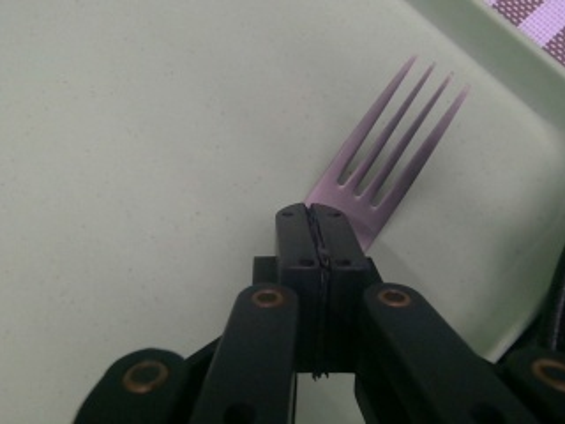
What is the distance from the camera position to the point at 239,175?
12.4cm

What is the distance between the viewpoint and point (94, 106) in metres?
0.128

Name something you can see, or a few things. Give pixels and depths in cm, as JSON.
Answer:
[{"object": "tray", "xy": [78, 177], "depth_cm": 12.4}]

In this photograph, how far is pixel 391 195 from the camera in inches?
4.81

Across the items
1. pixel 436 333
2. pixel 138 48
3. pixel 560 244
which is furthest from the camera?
pixel 138 48

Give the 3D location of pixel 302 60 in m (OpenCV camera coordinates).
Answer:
(0.007, -0.052, 0.132)

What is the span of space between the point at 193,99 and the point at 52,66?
5.2 cm

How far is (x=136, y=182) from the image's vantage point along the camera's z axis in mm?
123

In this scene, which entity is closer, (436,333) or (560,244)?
(436,333)

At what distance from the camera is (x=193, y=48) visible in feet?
0.436

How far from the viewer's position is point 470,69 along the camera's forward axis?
13.0 cm

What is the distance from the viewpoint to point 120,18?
135 mm

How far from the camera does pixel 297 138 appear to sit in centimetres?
12.6

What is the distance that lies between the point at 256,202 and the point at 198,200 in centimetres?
1.9

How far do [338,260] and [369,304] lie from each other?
0.012 m

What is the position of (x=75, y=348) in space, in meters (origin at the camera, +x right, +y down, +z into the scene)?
(-0.062, 0.041, 0.113)

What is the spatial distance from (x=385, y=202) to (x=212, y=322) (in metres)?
0.065

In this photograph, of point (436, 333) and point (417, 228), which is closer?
point (436, 333)
